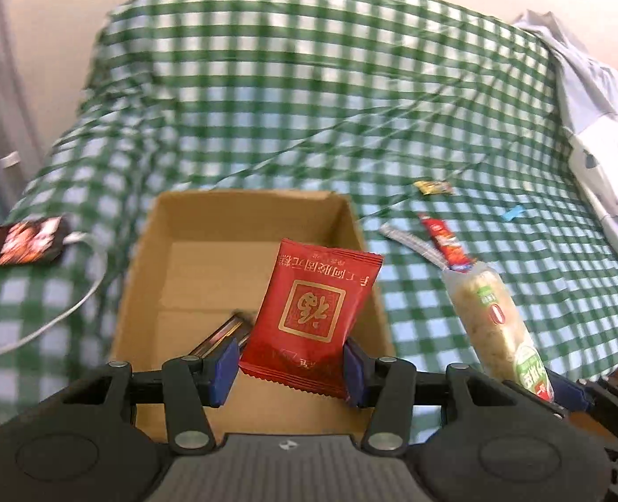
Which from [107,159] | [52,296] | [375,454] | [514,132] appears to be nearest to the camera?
[375,454]

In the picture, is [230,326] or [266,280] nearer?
[230,326]

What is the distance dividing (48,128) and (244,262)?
2.814 feet

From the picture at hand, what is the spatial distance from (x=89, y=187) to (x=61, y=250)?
15.0 centimetres

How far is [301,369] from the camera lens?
0.465 ft

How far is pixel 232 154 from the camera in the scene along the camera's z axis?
0.685 m

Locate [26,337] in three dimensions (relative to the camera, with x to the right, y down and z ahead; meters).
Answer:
(-0.291, 0.086, 0.237)

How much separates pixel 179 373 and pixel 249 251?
1.421ft

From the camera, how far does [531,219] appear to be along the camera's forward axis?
2.302ft

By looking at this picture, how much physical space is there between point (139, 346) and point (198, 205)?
220 mm

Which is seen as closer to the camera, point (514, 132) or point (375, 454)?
point (375, 454)

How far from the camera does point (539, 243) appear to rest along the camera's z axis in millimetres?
643

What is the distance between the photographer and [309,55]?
2.019ft

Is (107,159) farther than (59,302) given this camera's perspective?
Yes

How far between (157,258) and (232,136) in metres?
0.365

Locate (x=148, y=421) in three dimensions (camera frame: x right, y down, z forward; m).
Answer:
(-0.179, 0.192, 0.303)

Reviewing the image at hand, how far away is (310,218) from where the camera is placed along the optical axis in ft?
1.642

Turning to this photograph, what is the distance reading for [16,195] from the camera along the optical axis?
1.965ft

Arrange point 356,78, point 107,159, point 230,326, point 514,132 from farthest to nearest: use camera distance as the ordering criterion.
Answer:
point 514,132
point 356,78
point 107,159
point 230,326

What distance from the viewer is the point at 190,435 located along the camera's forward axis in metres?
0.058

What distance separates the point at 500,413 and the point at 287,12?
739 mm

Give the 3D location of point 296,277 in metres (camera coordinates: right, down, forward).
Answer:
(-0.006, 0.013, 0.158)

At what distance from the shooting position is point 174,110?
621mm
